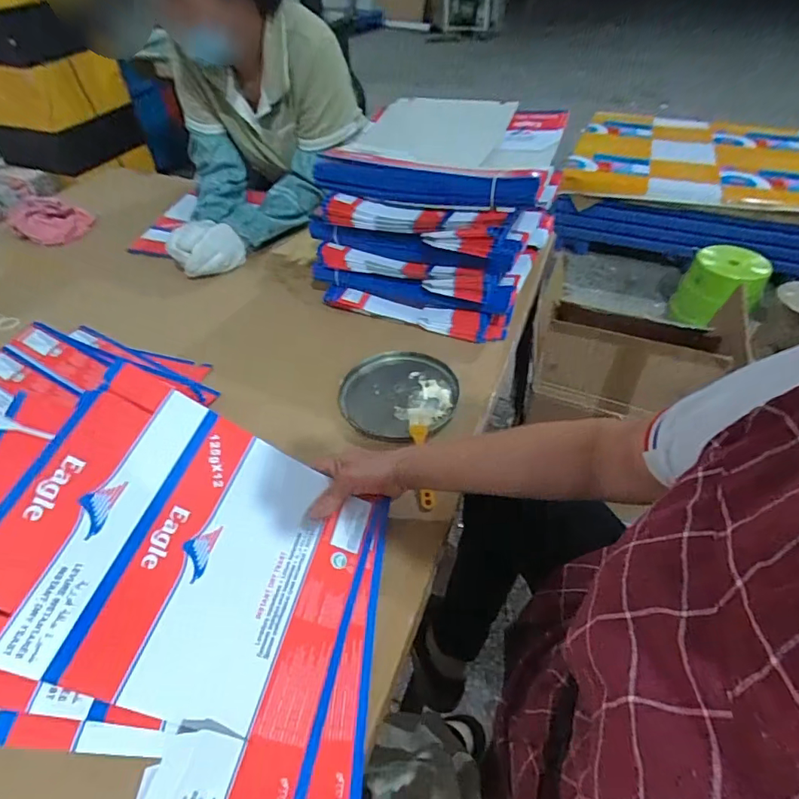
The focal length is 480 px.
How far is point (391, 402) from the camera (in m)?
0.676
